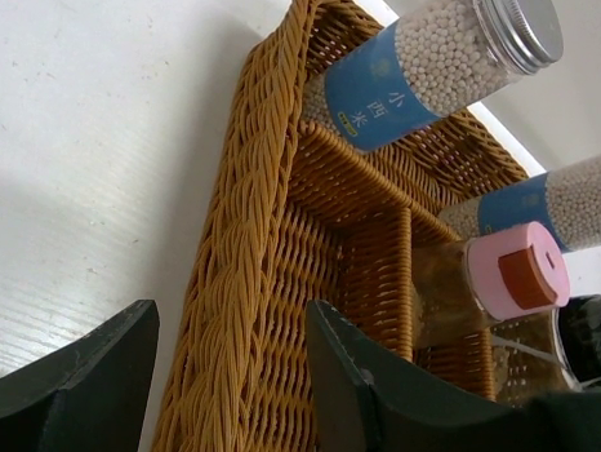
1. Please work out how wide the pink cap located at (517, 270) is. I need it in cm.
5.3 cm
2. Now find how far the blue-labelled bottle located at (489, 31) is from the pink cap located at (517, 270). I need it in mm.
115 mm
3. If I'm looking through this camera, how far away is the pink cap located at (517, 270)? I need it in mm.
253 mm
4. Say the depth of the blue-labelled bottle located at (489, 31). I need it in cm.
22.6 cm
